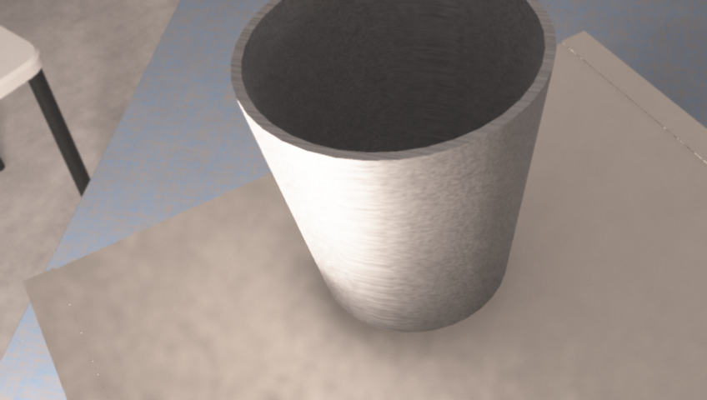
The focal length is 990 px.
The picture puts the surface at column 634, row 13 at a depth of 1106 mm.
The picture puts the surface at column 572, row 208 at a depth of 346 mm.
The picture puts the cup located at column 398, row 95 at a depth of 332 mm.
The picture puts the surface at column 407, row 142 at a depth of 344 mm.
The picture puts the surface at column 456, row 167 at a depth of 250 mm.
The picture puts the surface at column 412, row 269 at a depth of 286 mm.
